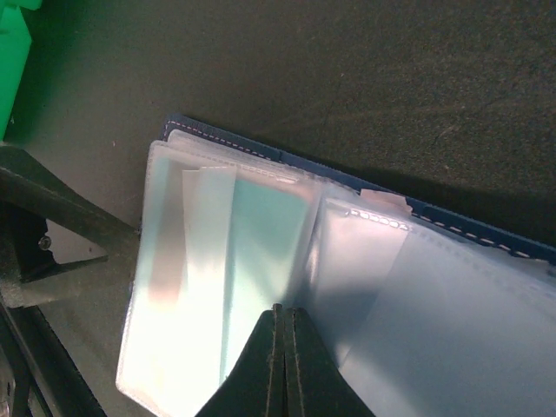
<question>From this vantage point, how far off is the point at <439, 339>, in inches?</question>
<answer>2.7 inches</answer>
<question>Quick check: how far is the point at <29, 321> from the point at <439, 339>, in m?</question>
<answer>0.287 metres</answer>
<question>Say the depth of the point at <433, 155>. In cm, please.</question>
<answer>7.6 centimetres</answer>
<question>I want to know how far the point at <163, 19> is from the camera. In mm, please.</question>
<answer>136 millimetres</answer>
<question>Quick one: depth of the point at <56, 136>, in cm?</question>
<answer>20.7 centimetres</answer>
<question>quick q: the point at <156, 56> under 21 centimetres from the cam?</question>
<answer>yes</answer>
